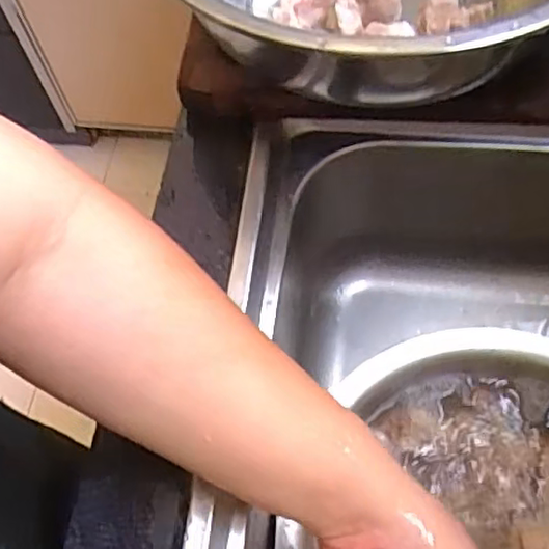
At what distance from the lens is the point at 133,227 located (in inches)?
11.76

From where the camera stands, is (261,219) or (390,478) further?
(261,219)

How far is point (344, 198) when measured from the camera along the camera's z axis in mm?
561

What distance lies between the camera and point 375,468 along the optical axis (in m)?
0.33

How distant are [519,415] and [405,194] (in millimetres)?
197

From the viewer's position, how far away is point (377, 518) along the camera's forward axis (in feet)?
1.06

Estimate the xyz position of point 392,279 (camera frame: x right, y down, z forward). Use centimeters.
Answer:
(11.1, 0.4, 62.2)

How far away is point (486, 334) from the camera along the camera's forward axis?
1.687 feet

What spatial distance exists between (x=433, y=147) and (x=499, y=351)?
166 mm

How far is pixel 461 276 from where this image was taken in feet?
2.03

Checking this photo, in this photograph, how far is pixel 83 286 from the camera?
28.1 cm

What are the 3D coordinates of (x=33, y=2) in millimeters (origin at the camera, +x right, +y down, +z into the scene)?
(-432, -490, 1184)

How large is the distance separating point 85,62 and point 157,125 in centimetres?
19.4

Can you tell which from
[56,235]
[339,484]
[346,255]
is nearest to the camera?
[56,235]

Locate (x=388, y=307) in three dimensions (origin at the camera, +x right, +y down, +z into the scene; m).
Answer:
(0.109, 0.031, 0.631)

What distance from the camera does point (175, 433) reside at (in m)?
0.31

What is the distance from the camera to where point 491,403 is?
0.52 meters

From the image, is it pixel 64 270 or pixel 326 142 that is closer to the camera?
pixel 64 270

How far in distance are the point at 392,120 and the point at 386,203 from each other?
0.09 meters

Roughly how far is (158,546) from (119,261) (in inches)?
6.93

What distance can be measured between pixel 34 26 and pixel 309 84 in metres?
0.96

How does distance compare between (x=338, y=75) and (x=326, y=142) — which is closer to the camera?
(x=338, y=75)

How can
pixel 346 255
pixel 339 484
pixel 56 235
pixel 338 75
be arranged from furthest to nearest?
1. pixel 346 255
2. pixel 338 75
3. pixel 339 484
4. pixel 56 235
